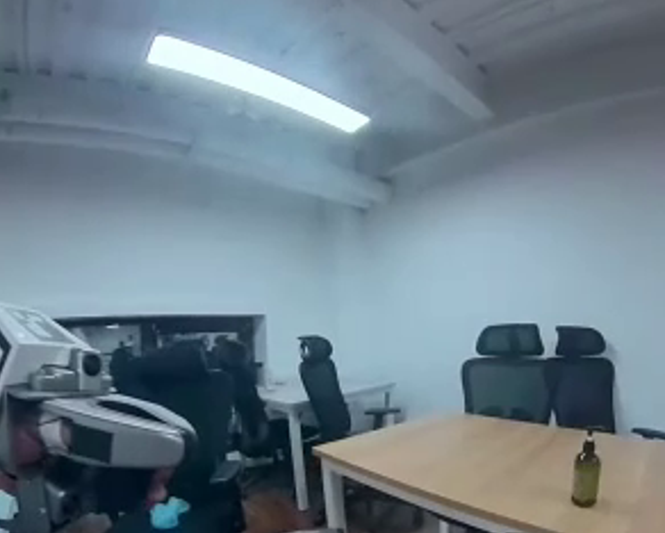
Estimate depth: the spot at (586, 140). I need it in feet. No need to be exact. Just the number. 5
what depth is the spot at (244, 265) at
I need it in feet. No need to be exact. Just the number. 9
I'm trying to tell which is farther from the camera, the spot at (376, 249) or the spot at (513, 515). spot at (376, 249)
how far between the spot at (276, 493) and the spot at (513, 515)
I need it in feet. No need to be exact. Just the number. 6
